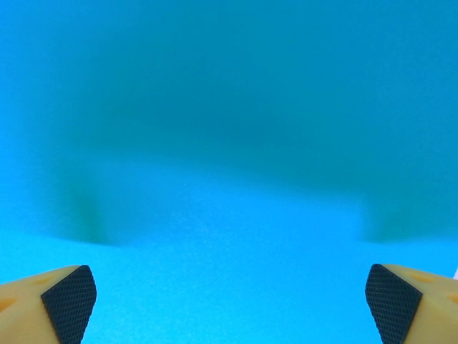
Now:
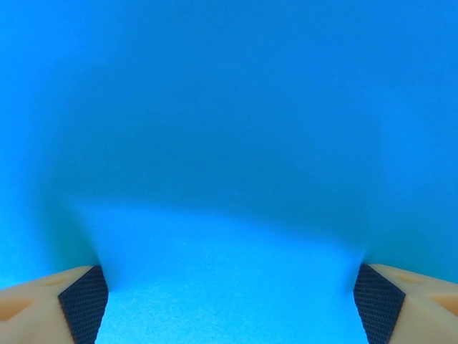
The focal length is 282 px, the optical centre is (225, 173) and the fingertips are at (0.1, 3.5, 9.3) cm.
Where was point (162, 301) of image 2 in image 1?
[161, 271]
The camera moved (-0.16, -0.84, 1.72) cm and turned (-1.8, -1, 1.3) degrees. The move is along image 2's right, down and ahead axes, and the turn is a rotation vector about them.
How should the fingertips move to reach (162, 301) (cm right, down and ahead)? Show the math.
Same point in image 1: (161, 271)
Lens distortion: small
Corrected for the turn = (161, 271) rotated by (1.8, 1, -1.3) degrees = (169, 262)
Disparity in y = 262 - 301 = -39 px
Pixels from centre = 262 - 173 = 89 px
Depth = (focal length * move down - pixels from centre * move ahead) / disparity = (282 * (-0.84) - 89 * 1.72) / (-39) = (-236.88 - 153.08) / (-39) = -389.96 / (-39) = 10.0 cm
Right of the camera = (x - centre x) * depth / focal length = (162 - 225) * 10.0 / 282 = -2.2 cm
Down from the camera = (y - centre y) * depth / focal length = (301 - 173) * 10.0 / 282 = 4.5 cm
From the fingertips = (right, down, depth) - fingertips = (-2.2, 4.5, 10.0) - (0.1, 3.5, 9.3) = (-2.3, 1.0, 0.7) cm
Between the fingers? maybe
